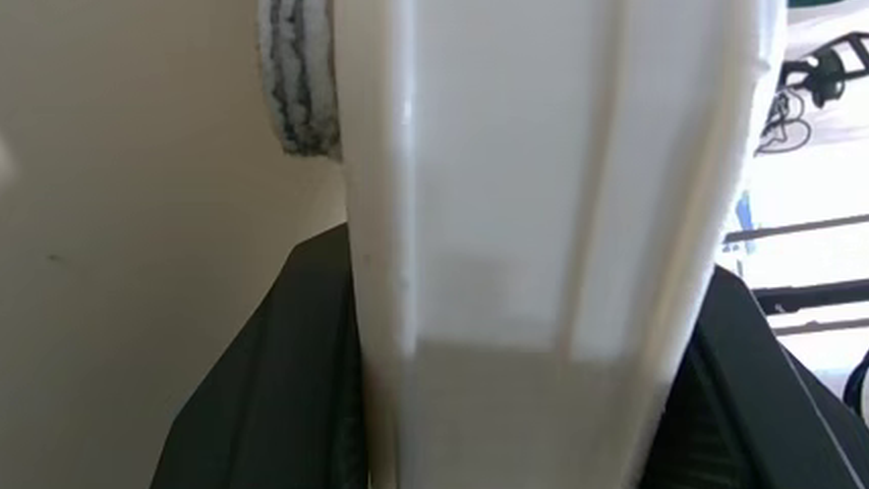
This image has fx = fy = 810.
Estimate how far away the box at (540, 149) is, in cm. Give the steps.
Actual span ≈ 3.0 cm
Edges: (342, 149), (754, 149)
Apparent span = 754 - 342 = 412 px
Depth = focal length · actual span / apparent span = 810 · 3.0 / 412 = 5.9 cm
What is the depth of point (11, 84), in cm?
7.8
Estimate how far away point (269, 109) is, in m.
0.066
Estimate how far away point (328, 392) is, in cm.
6.3
